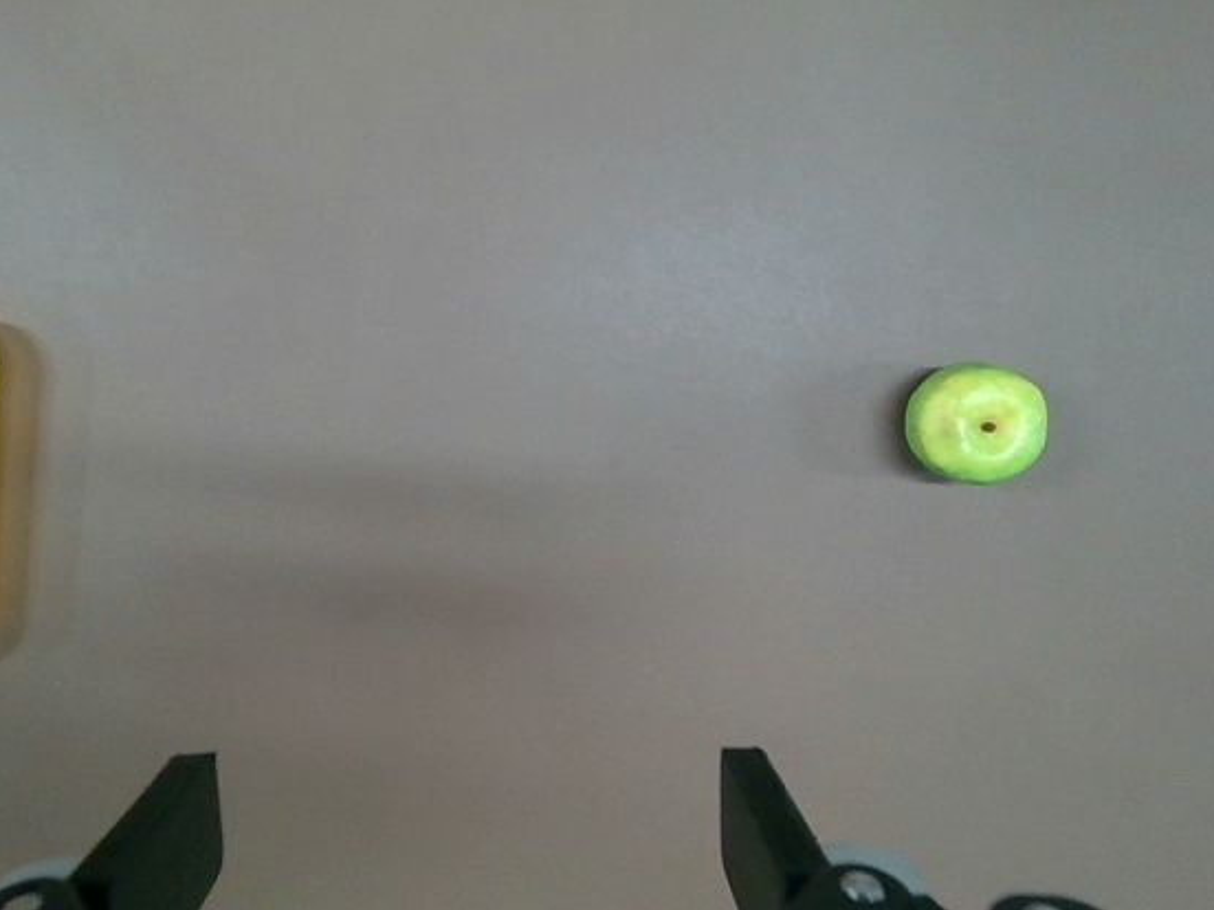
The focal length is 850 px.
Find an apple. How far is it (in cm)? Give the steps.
Location: (977, 418)
Edge pixels: (976, 363), (976, 482)
Span in pixels = 482 - 363 = 119 px
Actual span: about 7.5 cm
Depth = focal length * actual span / span in pixels = 850 * 7.5 / 119 = 53.6 cm
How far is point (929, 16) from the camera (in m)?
0.56
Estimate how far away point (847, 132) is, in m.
0.57
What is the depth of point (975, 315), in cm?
58.2
